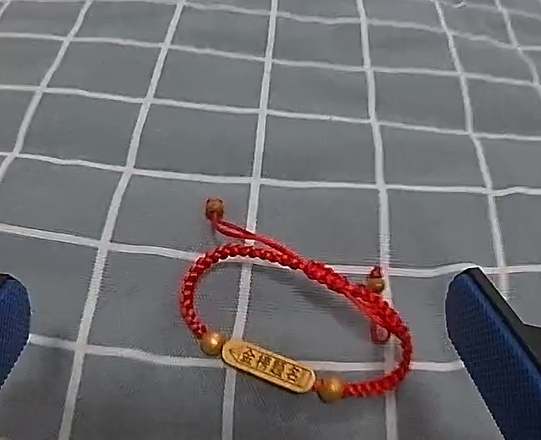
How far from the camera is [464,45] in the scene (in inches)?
10.49

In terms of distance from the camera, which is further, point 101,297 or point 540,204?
point 540,204

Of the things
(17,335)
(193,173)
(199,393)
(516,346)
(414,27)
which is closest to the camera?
(516,346)

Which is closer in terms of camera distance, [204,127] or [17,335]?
[17,335]

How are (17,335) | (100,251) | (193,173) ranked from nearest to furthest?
(17,335), (100,251), (193,173)

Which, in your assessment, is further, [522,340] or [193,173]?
[193,173]

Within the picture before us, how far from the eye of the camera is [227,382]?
0.156 metres

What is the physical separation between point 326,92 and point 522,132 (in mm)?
101

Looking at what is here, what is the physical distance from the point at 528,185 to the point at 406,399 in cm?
11.7

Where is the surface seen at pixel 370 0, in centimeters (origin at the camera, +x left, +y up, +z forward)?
(-6.1, 12.7, 28.1)

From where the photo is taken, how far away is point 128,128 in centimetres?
20.6

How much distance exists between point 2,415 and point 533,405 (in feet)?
0.471

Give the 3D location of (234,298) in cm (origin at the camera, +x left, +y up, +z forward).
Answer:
(1.2, -2.6, 17.1)

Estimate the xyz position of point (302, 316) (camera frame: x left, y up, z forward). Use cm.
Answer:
(-1.1, -3.2, 17.1)

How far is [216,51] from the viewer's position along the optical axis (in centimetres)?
24.0

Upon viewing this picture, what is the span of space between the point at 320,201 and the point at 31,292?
11.1 cm

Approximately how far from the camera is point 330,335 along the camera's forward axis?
0.549ft

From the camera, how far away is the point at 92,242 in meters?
0.175

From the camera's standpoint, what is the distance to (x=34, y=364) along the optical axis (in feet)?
0.489

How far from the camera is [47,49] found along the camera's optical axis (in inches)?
9.00

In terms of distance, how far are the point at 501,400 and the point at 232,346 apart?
0.088 metres

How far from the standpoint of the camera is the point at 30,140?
0.196m

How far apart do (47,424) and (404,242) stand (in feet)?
0.456
